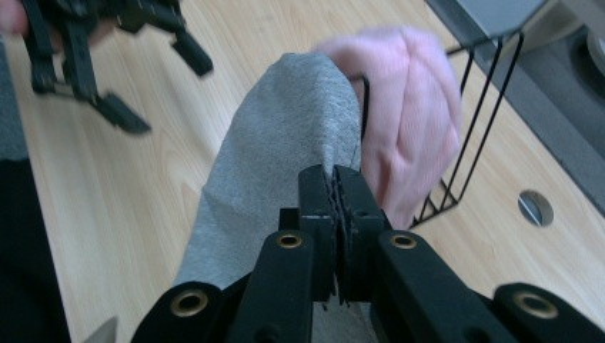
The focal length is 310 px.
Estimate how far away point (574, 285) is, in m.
0.36
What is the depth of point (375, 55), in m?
0.19
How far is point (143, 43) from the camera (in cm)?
39.5
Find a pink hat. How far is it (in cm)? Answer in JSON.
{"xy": [414, 122], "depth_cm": 19.8}
